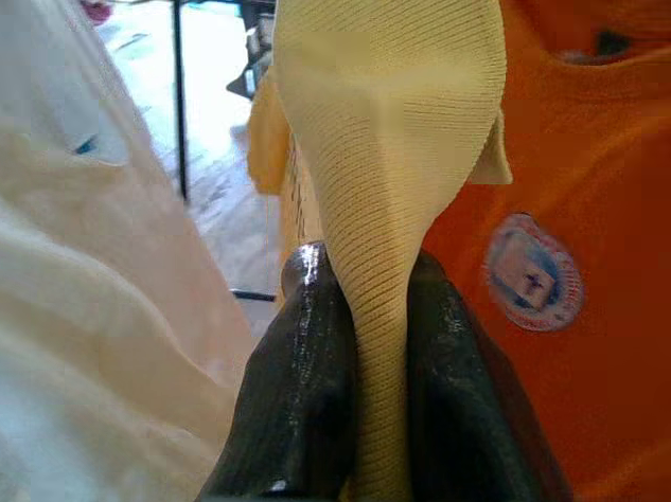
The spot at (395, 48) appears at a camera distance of 9.6 cm.
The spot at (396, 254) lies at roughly 6.8 cm from the camera.
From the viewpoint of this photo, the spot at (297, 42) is 10.0 cm away.
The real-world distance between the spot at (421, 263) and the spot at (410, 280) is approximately 0.5 cm.
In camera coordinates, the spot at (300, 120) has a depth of 8.9 cm.
